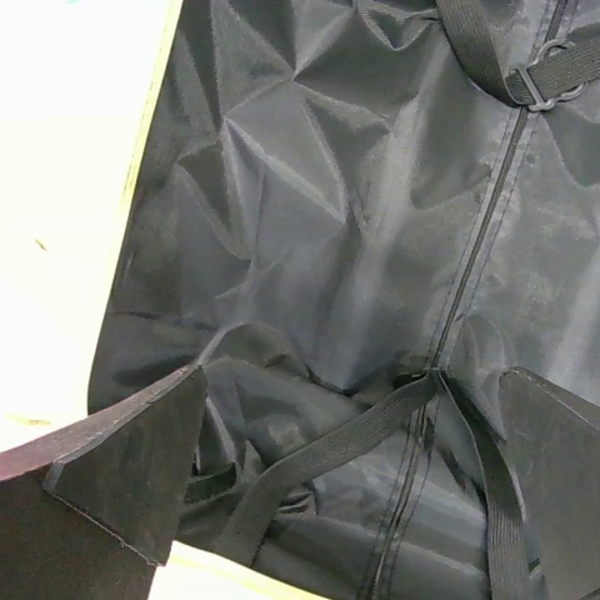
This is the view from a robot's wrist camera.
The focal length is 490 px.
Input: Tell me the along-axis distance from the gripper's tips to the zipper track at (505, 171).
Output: I'd say 18.7 centimetres.
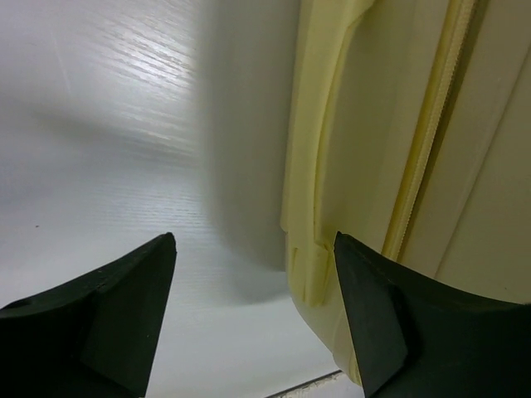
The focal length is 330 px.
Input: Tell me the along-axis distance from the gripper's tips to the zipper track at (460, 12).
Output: I'd say 3.9 centimetres.
